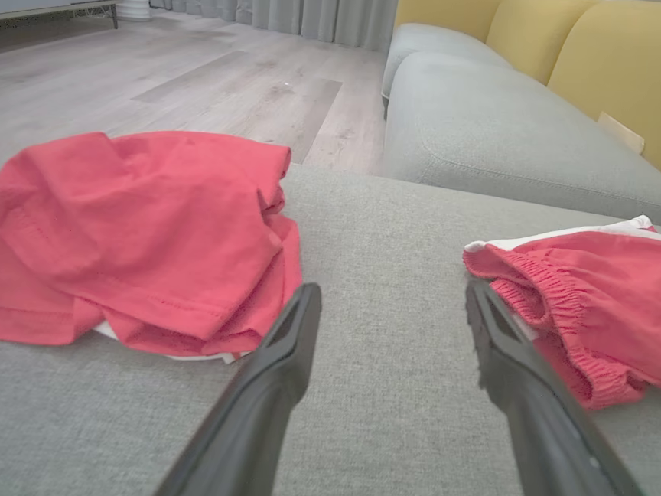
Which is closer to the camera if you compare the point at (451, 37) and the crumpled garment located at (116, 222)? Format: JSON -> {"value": "crumpled garment located at (116, 222)"}
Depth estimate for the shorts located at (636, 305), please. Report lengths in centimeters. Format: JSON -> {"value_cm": 20.0}
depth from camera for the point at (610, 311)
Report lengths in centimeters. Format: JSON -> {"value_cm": 18.2}
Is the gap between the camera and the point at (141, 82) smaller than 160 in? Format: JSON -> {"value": true}
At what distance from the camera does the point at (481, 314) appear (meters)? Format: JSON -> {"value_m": 0.086}
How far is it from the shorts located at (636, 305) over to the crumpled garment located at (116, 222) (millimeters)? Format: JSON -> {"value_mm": 300}
